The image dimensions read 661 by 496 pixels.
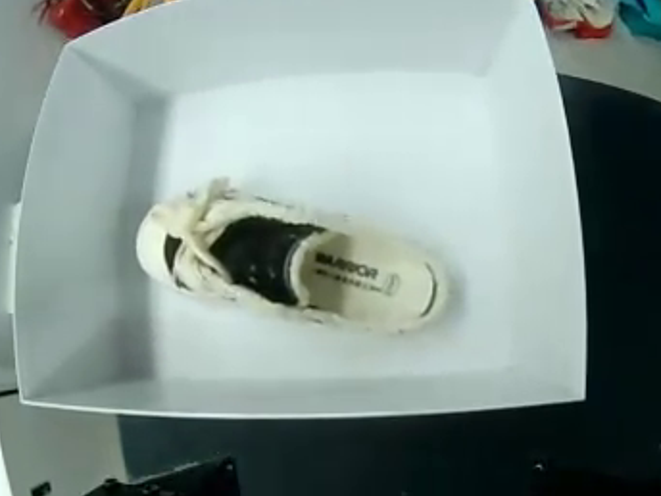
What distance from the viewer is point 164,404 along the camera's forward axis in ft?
0.756

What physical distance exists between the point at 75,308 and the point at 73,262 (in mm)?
40

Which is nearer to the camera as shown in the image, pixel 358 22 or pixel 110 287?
pixel 358 22

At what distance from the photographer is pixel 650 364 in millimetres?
298

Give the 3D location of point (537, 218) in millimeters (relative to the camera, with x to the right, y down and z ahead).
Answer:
(141, -25, 257)

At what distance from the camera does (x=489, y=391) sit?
0.753 feet

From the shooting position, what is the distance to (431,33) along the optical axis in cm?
31.2

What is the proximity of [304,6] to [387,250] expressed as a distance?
21.1 cm

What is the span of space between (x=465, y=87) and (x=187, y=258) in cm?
29.7

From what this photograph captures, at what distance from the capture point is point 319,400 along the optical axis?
0.779 ft

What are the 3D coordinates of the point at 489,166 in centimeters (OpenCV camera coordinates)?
(14.2, -7.9, 34.9)

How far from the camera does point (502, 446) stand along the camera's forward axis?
30.4cm

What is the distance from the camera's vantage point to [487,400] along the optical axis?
19.9 centimetres

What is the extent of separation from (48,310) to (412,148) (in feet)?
1.115

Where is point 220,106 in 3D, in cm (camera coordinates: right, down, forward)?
(-11.5, -14.8, 39.3)

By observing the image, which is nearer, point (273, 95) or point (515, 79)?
point (515, 79)

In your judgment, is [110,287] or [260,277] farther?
[110,287]

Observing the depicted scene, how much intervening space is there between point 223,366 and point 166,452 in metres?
0.112

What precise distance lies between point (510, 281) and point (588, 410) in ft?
0.488

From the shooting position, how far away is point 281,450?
32.6cm

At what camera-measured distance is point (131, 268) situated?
0.373m
